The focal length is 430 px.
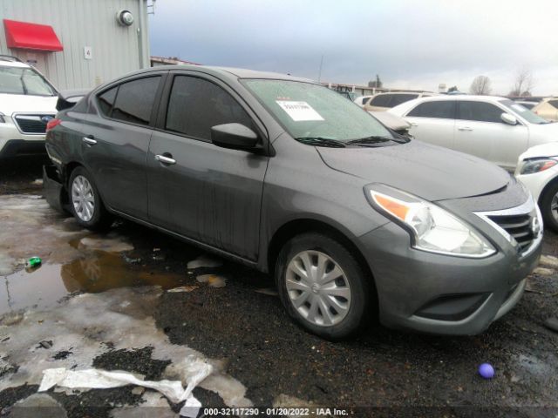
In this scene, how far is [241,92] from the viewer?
304cm

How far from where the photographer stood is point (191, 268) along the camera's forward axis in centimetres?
371

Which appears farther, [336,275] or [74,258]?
[74,258]

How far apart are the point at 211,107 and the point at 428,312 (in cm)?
211

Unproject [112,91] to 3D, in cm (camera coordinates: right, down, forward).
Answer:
(-161, -115, 414)

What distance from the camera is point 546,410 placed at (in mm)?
2133

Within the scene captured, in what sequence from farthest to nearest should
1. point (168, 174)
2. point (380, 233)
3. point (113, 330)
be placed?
point (168, 174) > point (113, 330) > point (380, 233)

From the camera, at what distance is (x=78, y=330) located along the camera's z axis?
8.85 ft

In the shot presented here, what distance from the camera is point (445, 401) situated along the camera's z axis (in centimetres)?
218

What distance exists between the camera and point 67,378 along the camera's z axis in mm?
2240

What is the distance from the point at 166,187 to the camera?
339 centimetres

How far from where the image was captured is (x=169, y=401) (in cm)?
211

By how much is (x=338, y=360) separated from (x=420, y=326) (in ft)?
1.69

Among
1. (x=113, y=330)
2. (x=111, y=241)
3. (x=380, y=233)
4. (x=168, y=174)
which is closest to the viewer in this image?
(x=380, y=233)

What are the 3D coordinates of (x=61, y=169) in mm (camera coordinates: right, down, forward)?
(-2364, -431, 4625)

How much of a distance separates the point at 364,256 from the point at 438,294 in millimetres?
421

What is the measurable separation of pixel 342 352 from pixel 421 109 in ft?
21.6

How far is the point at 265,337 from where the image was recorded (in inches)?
106

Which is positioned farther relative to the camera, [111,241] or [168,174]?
[111,241]

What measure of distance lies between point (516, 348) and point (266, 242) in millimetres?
1701

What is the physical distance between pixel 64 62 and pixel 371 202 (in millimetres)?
16011

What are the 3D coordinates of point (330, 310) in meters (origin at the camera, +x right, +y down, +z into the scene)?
(0.31, 0.62, 2.58)

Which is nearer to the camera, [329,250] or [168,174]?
[329,250]
